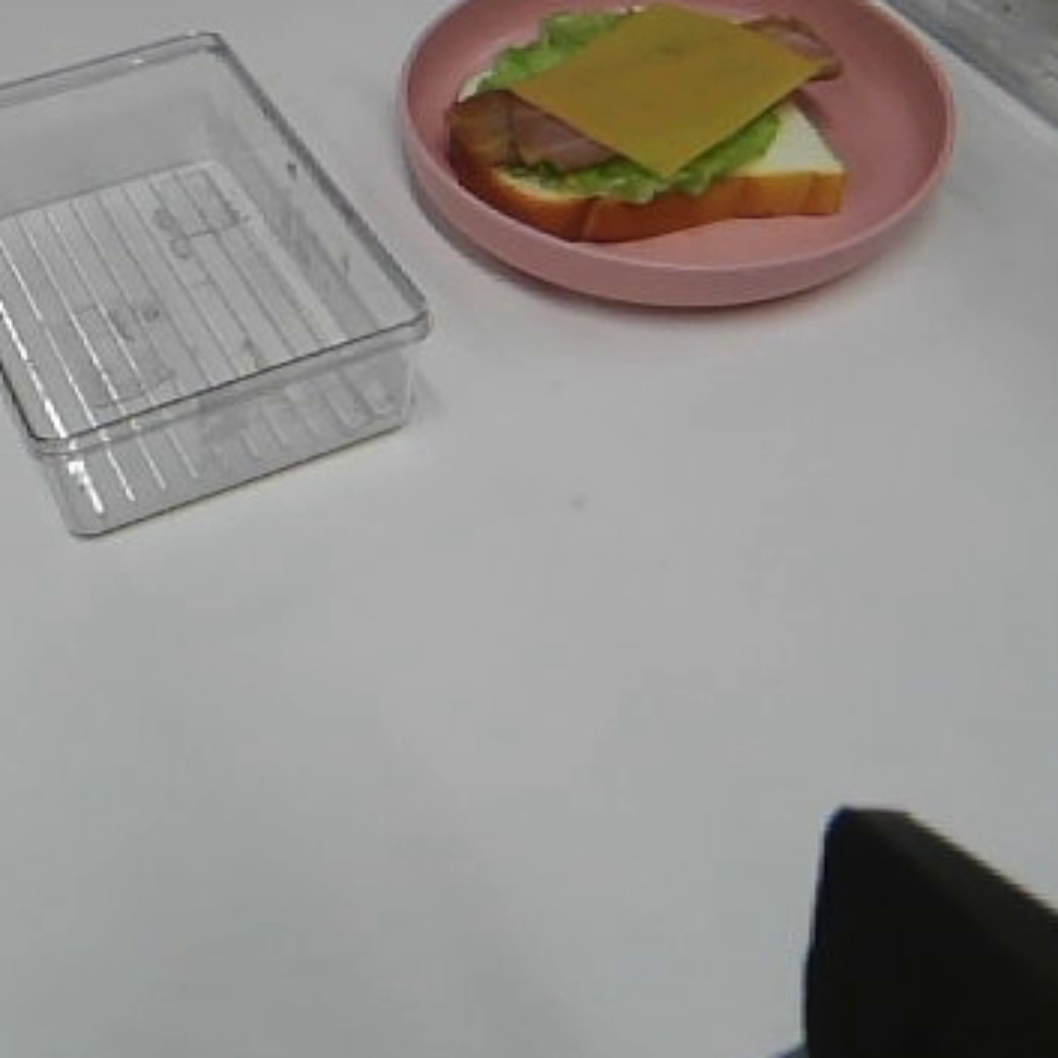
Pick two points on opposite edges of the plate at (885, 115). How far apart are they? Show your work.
True span ~ 20.4 cm
Edges: (403, 128), (951, 128)
Span in the image = 951 - 403 = 548 px
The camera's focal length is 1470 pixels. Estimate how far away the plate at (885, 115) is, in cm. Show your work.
Distance = focal length * true span / span in the image = 1470 * 20.4 / 548 = 54.7 cm
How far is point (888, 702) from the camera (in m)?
0.424
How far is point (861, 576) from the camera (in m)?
0.455
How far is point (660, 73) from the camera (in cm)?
56.7
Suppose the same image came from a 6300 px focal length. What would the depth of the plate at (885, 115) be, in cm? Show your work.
Distance = focal length * true span / span in the image = 6300 * 20.4 / 548 = 234.5 cm
